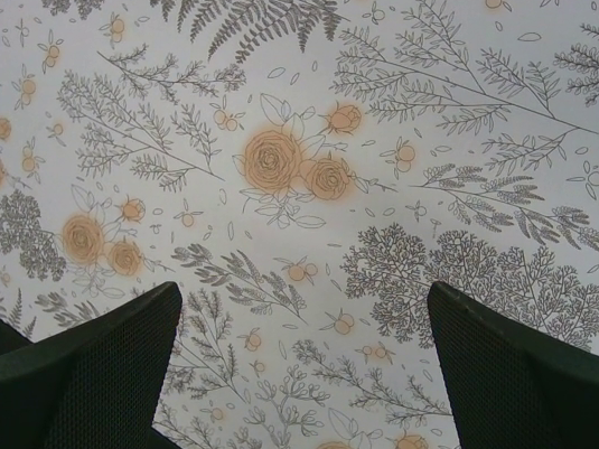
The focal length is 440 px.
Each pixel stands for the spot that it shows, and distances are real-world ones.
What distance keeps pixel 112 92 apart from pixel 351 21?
0.182 metres

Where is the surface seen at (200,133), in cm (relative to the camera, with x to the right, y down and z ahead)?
(-6.9, -6.4, 31.2)

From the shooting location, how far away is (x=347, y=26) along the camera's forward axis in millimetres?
275

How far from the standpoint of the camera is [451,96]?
261mm

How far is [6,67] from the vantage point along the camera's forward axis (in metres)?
0.356

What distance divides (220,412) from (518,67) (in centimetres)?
30.8

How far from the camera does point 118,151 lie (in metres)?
0.333

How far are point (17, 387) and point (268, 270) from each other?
241 mm

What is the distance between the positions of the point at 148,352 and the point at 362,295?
0.189m

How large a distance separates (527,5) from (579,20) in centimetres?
2.8

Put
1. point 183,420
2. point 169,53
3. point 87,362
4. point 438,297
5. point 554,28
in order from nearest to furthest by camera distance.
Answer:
point 87,362
point 438,297
point 554,28
point 169,53
point 183,420

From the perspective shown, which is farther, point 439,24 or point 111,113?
point 111,113

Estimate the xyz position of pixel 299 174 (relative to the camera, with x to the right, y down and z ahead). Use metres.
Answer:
(0.000, -0.033, 0.293)

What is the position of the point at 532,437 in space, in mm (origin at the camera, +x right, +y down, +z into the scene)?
(43, 39, 79)

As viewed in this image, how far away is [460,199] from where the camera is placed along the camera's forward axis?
0.870ft

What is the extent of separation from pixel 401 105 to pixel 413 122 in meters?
0.013

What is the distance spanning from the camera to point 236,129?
0.995 ft

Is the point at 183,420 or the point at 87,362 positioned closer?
the point at 87,362

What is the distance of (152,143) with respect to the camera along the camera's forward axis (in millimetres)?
323

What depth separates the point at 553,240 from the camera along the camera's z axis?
0.827 ft

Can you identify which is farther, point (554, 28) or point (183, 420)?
point (183, 420)

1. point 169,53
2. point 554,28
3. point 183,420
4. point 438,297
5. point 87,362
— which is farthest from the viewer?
point 183,420

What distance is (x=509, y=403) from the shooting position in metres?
0.088
